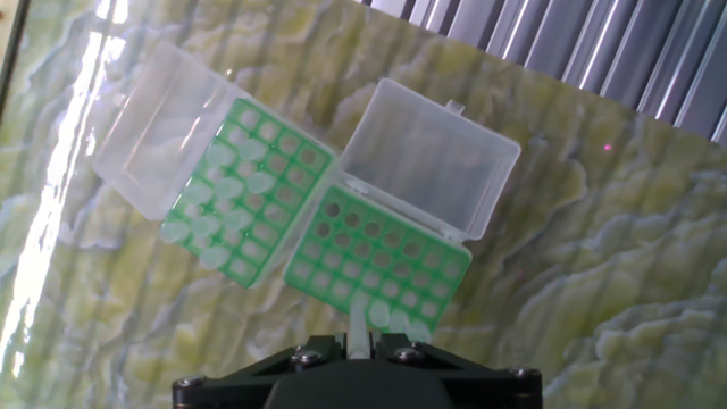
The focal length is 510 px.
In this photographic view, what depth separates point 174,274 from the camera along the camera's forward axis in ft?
1.754

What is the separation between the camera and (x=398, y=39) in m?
0.497

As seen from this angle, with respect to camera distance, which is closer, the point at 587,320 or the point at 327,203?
the point at 327,203

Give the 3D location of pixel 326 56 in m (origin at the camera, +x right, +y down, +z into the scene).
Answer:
(-0.039, -0.140, 0.502)

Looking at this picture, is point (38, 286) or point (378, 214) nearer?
point (378, 214)

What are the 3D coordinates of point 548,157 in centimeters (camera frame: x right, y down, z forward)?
(17.8, -4.2, 50.5)

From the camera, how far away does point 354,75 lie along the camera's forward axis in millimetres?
503

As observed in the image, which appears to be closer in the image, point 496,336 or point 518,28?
point 518,28

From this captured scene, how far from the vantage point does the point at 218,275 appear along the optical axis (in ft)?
1.749

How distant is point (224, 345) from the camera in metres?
0.542

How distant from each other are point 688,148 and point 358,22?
342mm

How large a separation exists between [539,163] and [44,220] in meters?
0.507

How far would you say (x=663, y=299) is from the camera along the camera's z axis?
51.8cm

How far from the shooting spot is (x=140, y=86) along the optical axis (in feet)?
1.681

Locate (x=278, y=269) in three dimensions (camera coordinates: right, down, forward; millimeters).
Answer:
(-91, 72, 529)

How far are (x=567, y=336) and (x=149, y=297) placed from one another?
0.434 m

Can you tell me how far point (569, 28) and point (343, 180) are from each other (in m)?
0.277

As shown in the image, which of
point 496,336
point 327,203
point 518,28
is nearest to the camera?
point 327,203

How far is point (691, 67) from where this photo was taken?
0.492m

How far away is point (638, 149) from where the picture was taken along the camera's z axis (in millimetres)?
501

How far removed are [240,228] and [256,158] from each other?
0.054m

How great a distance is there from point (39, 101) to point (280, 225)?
12.57 inches

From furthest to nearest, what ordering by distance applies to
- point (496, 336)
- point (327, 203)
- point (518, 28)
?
point (496, 336)
point (518, 28)
point (327, 203)
